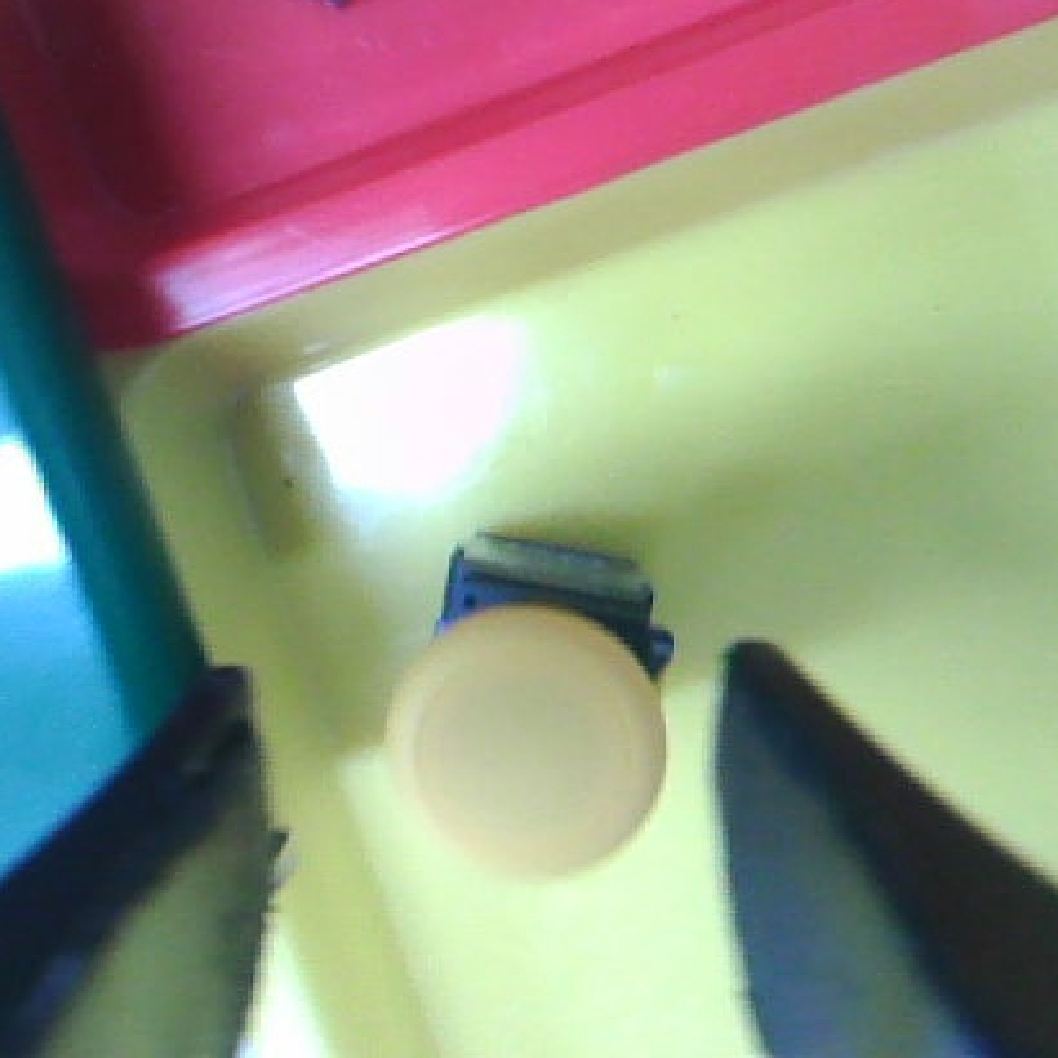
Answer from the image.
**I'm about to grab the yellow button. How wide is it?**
~0.036 meters

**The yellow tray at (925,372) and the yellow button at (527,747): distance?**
~0.114 meters

